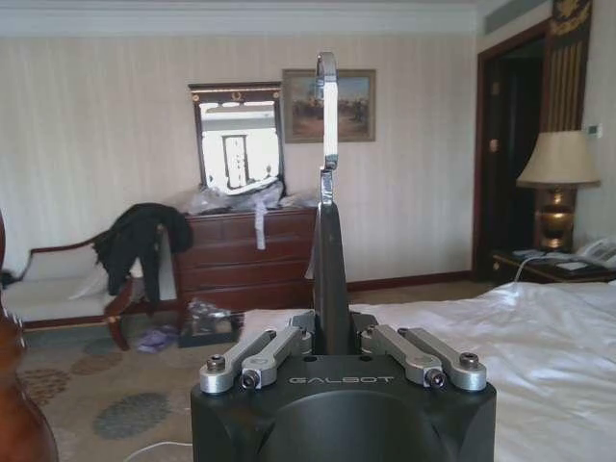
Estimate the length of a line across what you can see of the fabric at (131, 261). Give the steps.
Actual span ~ 69.7 cm
Edges: (112, 295), (164, 206)
Span in pixels = sqrt((164 - 112)**2 + (295 - 206)**2) = 103 px
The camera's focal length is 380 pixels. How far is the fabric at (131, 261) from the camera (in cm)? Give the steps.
Distance from the camera = focal length * actual span / span in pixels = 380 * 69.7 / 103 = 257.1 cm
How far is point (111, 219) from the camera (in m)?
3.213
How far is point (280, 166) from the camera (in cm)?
331.0
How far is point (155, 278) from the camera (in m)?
2.541
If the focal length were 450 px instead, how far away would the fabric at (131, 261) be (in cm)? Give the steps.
Distance from the camera = focal length * actual span / span in pixels = 450 * 69.7 / 103 = 304.5 cm
